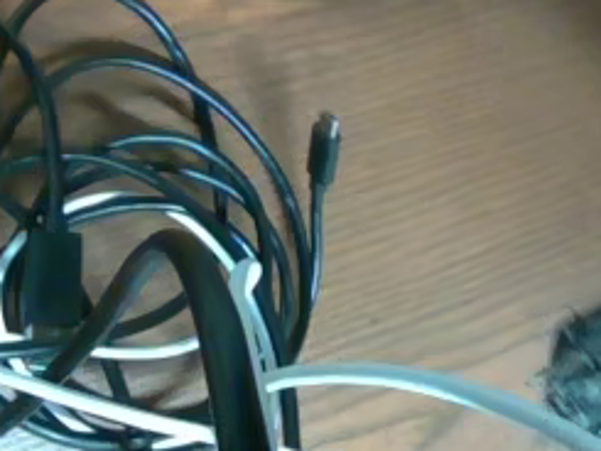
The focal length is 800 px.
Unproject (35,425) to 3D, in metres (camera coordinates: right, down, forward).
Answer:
(-0.087, 0.065, 0.255)

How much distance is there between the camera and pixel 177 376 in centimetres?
28.9

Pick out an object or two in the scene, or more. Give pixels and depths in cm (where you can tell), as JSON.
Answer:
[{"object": "white cord", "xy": [464, 388]}, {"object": "small plug", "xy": [325, 128], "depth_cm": 29.8}, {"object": "black cord", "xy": [217, 329]}]

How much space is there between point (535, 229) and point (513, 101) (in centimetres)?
6.0

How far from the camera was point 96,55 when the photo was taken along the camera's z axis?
275mm

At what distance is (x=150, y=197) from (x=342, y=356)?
0.352 ft

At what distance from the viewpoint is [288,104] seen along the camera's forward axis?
0.312m

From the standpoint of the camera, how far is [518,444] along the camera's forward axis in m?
0.371

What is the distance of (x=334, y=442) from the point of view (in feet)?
1.056

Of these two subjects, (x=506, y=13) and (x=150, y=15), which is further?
(x=506, y=13)

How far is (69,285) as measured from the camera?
244mm

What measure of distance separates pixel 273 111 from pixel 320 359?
0.326 feet

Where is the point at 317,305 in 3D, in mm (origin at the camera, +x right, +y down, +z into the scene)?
(6, 32, 318)

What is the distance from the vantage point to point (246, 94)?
0.303 meters

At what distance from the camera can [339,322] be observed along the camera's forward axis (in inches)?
12.73

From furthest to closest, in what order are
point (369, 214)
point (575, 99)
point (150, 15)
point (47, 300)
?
point (575, 99) > point (369, 214) > point (150, 15) > point (47, 300)

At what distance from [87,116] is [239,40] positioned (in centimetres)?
6.6

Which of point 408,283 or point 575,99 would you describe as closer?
point 408,283
